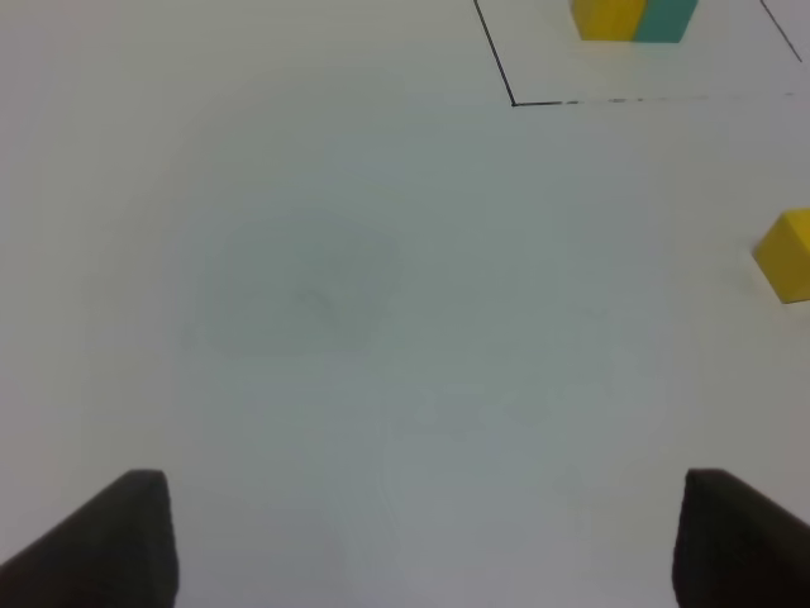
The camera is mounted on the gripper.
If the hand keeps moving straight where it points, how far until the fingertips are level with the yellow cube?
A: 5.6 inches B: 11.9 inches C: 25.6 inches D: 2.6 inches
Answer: B
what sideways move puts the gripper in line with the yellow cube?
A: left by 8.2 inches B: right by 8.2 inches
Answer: B
